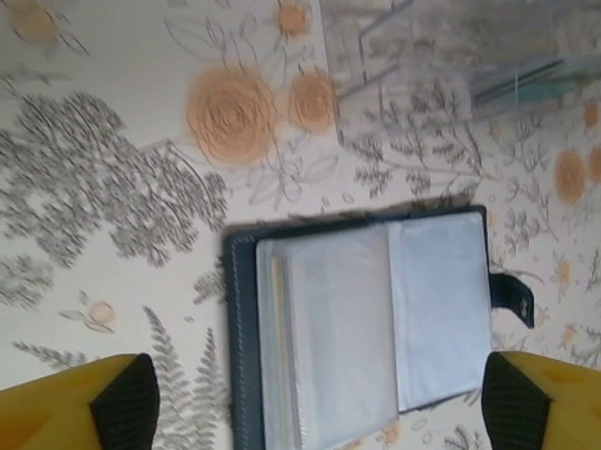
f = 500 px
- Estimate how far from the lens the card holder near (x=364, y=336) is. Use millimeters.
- 238 mm
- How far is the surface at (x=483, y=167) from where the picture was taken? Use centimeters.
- 29.6 cm
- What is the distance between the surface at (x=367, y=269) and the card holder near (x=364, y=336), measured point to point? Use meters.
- 0.031 m
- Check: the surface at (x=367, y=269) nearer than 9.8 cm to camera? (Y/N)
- N
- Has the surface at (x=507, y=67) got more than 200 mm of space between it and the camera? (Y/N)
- Y
